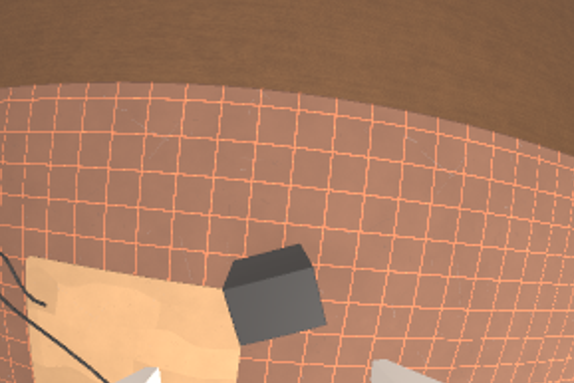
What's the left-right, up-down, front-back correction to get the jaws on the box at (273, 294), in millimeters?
Right: 7 millimeters, up: 13 millimeters, forward: 97 millimeters
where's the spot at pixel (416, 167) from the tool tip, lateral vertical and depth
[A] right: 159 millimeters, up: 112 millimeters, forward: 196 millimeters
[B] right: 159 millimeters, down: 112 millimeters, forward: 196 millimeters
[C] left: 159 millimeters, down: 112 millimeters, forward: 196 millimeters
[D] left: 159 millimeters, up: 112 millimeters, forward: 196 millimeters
A
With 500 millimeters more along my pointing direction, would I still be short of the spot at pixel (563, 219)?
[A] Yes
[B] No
B
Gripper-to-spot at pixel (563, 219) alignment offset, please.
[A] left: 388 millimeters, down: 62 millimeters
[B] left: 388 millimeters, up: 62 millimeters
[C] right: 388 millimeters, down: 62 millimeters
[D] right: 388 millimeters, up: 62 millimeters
D
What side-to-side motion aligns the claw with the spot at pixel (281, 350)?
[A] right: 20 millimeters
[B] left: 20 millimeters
A
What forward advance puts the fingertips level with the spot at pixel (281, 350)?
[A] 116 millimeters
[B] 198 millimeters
B
